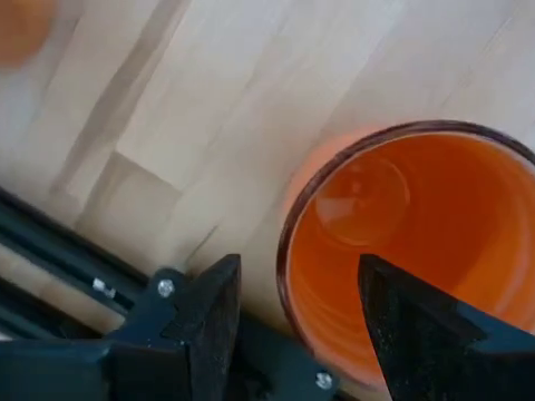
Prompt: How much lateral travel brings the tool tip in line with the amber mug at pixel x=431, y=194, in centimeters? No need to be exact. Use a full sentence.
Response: The off-center distance of the amber mug at pixel x=431, y=194 from the gripper centerline is 8 cm right.

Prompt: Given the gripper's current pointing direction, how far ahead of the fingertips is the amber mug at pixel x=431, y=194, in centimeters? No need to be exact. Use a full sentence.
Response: For the fingertips to be even with the amber mug at pixel x=431, y=194, the arm must advance 8 cm.

